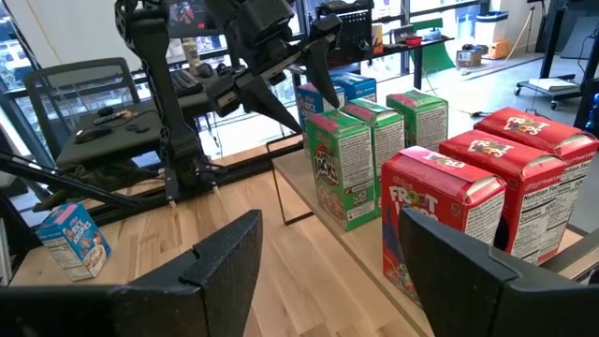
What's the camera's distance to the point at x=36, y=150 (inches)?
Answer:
Looks like 121.8 inches.
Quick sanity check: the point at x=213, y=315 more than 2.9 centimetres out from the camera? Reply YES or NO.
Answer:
YES
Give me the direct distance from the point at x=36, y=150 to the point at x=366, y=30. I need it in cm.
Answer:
Somewhere around 344.3 centimetres.
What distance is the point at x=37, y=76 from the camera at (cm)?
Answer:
That's 142.3 centimetres.
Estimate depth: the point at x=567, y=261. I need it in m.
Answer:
It's about 0.261 metres away.
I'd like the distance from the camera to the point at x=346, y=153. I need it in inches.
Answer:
12.1 inches, roughly.
